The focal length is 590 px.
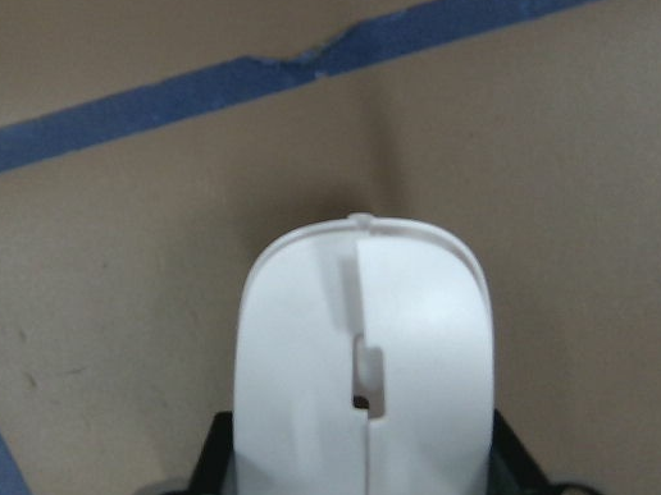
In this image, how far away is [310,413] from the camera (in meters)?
0.135

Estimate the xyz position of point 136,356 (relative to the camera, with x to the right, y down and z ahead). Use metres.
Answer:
(-0.052, 0.029, 0.160)

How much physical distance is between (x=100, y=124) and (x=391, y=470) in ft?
0.345

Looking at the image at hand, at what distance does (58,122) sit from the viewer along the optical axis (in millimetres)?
138

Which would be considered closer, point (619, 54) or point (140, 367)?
point (619, 54)

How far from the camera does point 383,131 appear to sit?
0.142 meters

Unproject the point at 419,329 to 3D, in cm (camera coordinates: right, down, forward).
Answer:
(1.9, 1.8, 13.1)

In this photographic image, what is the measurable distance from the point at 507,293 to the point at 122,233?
10.1cm

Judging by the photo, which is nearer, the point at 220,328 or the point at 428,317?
the point at 428,317

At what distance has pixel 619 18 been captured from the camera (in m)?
0.136

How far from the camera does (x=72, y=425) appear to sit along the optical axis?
16.6 cm

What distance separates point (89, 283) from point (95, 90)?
4.9cm

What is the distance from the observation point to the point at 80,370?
0.161 m

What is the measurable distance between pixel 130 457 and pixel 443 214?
0.112 meters

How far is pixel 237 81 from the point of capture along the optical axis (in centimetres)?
13.7

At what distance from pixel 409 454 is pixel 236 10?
10.8 cm

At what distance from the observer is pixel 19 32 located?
0.130 meters

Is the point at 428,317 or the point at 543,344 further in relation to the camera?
the point at 543,344

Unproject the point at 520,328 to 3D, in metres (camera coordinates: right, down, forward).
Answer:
(0.051, 0.022, 0.163)

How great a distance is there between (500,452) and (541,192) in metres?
0.063

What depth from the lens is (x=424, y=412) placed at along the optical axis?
0.135 m
